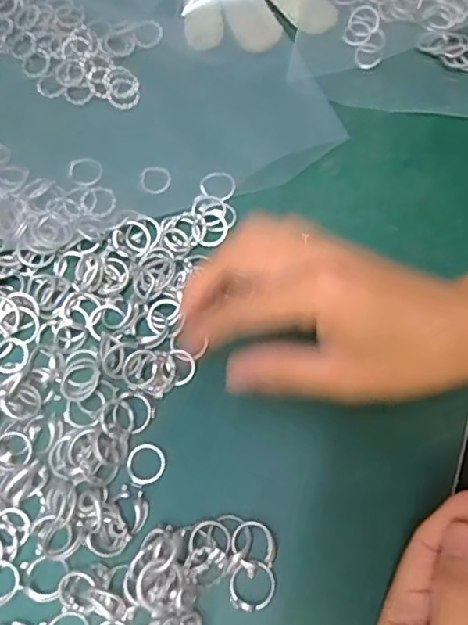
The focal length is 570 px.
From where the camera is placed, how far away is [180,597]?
0.253 meters

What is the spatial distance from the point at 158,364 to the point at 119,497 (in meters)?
0.070

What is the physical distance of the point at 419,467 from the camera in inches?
11.16

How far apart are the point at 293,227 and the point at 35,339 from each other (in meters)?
0.164

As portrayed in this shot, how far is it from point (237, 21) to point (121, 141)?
0.124m

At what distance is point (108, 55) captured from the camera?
406mm

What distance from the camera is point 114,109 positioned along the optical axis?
1.278ft

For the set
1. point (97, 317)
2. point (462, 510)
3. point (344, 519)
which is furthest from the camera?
point (97, 317)

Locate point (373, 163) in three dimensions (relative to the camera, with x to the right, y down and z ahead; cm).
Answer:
(8.9, -9.4, 35.8)

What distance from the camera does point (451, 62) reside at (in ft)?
1.269

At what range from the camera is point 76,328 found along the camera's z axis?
322mm

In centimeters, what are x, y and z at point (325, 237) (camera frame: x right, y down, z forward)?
(4.2, -3.4, 25.6)

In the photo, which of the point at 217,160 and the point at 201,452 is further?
the point at 217,160

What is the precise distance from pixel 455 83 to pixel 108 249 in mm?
260

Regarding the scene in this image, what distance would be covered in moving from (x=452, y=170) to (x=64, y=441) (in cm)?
28.0

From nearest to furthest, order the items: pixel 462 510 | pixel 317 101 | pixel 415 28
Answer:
pixel 462 510 < pixel 317 101 < pixel 415 28

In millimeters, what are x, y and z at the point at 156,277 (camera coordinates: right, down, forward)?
(-45, -21, 331)

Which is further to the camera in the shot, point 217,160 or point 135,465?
point 217,160

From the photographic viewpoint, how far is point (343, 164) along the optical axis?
14.09 inches

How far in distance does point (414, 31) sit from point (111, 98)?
0.721 feet

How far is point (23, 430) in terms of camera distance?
0.993ft

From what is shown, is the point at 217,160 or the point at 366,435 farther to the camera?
the point at 217,160

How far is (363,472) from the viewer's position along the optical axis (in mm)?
289
